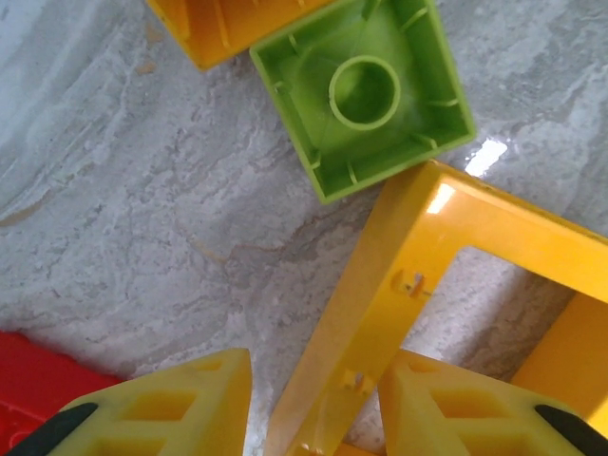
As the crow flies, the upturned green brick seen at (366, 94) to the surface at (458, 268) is 54 mm.
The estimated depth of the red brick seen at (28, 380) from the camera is 103 mm.
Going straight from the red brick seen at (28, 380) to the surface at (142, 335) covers 31 mm.
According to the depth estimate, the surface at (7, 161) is 98 mm from the camera.
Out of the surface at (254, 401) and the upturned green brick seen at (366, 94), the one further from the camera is the surface at (254, 401).
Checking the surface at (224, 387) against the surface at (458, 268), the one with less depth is the surface at (224, 387).
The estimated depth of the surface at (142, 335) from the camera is 114 mm.
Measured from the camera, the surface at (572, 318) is 99 mm away.
